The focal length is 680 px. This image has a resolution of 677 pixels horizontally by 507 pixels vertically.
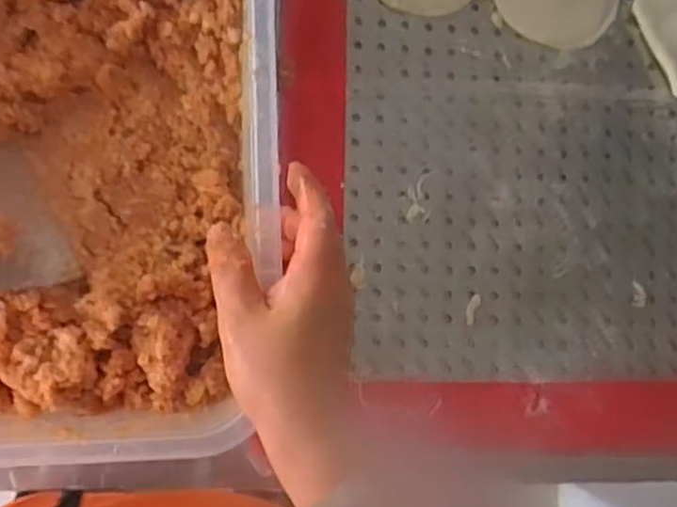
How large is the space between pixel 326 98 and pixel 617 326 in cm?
26.3

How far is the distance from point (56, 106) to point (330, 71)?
0.176 m

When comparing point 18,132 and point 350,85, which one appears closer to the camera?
point 18,132

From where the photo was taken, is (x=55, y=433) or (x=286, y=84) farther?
(x=286, y=84)

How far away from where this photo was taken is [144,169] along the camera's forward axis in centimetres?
41.9

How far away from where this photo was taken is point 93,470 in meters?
0.444

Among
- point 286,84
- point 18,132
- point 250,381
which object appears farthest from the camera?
point 286,84

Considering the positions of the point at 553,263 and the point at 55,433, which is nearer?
the point at 55,433

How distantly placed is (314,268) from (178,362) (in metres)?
0.103

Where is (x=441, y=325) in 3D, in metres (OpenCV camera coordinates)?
(0.072, 0.051, 0.473)

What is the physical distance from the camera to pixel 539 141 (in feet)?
1.602

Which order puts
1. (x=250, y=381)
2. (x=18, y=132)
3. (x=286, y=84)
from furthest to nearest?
(x=286, y=84) → (x=18, y=132) → (x=250, y=381)

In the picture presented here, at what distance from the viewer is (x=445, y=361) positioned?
18.47 inches

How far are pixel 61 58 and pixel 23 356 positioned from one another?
17.5 centimetres

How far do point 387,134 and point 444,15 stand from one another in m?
0.096

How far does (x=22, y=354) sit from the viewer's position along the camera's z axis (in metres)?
0.363

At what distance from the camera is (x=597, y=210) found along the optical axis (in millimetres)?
487

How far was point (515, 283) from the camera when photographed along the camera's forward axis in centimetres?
48.2

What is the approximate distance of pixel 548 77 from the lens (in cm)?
48.8

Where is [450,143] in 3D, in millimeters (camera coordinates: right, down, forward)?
(79, -77, 481)

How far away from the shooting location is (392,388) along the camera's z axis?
1.514 ft

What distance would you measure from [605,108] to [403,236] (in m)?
0.177

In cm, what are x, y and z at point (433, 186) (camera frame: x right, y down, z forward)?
(6.7, -4.7, 47.7)
